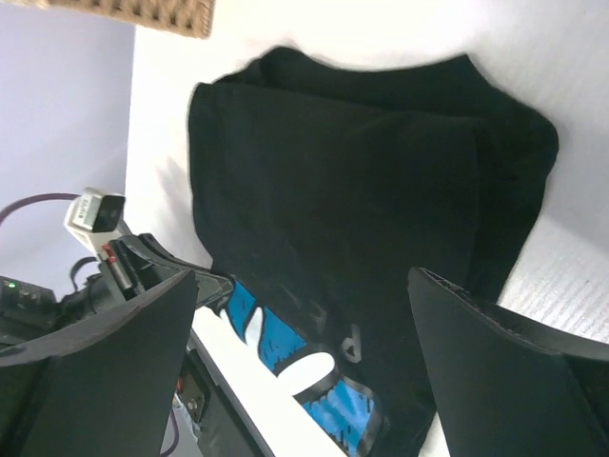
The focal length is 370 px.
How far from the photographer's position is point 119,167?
65.2cm

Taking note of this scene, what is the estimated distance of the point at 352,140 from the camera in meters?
0.208

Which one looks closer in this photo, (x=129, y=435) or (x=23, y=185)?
(x=129, y=435)

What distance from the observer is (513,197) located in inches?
6.11

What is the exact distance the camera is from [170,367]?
4.74 inches

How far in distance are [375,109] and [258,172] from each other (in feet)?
0.334

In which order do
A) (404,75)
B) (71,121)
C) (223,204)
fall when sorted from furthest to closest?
(71,121), (223,204), (404,75)

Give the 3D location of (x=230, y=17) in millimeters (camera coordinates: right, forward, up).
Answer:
(-66, 327, 191)

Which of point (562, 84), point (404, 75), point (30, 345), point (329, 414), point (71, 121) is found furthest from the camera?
point (71, 121)

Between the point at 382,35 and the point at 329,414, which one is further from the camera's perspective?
the point at 329,414

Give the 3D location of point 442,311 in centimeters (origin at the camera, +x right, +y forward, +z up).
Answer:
(4.2, 11.5, -2.4)

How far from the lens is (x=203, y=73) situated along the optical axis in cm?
37.5

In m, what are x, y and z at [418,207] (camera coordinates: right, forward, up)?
(0.057, 0.188, 0.013)

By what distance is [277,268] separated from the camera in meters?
0.287

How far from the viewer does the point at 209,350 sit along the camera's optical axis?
1.527 ft

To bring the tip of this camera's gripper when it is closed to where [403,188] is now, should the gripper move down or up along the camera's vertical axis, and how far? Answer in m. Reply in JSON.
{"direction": "up", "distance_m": 0.041}

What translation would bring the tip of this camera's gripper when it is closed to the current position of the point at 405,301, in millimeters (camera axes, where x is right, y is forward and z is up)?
(57, 56, -20)

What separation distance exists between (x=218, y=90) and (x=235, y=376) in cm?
30.8

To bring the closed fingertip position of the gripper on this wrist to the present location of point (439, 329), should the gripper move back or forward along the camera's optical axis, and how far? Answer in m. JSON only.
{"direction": "back", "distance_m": 0.031}

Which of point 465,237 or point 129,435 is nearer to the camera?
point 129,435

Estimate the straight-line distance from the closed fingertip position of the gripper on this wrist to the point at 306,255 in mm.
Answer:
105

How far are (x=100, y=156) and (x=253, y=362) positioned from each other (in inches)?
17.95

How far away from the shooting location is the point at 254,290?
0.337 meters

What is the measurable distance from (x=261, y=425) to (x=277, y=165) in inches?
11.56

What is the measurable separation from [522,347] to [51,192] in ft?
2.325

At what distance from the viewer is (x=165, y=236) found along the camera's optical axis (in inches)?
20.34

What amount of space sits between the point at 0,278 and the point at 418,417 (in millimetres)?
358
